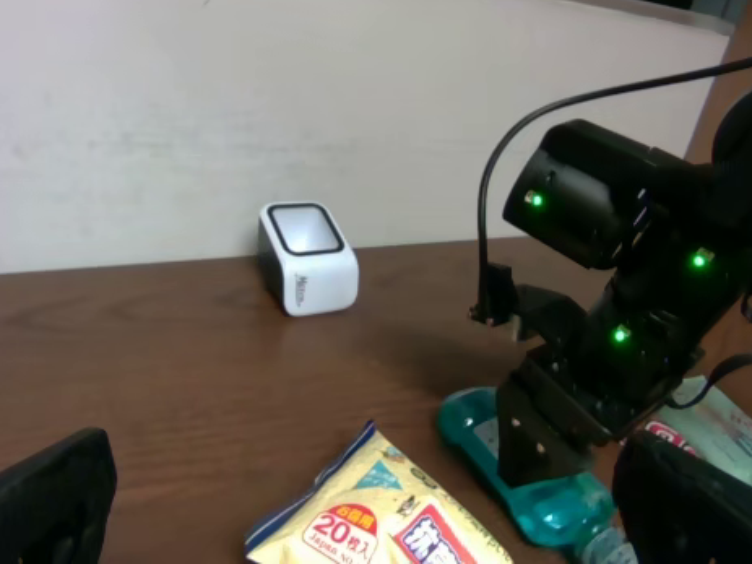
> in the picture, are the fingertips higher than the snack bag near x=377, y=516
Yes.
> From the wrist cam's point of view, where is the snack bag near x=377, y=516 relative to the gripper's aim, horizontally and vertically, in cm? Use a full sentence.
Relative to where the gripper currently aims, the snack bag near x=377, y=516 lies 1.0 centimeters to the right and 17.9 centimeters down.
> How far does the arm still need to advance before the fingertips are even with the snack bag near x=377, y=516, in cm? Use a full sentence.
The forward offset of the snack bag near x=377, y=516 from the gripper's fingertips along the approach axis is 13.3 centimeters.
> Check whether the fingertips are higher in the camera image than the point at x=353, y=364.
No.
